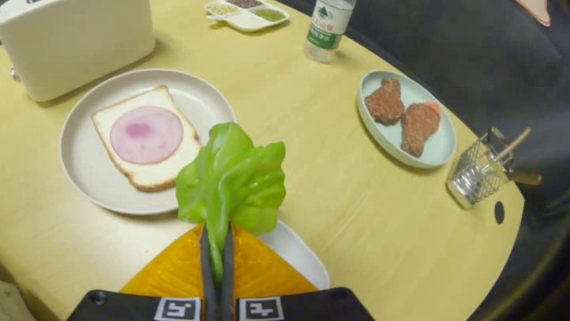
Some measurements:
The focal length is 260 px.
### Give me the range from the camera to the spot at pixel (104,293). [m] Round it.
0.06m

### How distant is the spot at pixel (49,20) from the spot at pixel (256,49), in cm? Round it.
35cm

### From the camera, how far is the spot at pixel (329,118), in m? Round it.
0.37m

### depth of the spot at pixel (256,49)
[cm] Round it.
42cm

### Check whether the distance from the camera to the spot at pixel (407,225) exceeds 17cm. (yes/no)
yes

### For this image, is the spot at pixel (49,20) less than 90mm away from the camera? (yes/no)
no

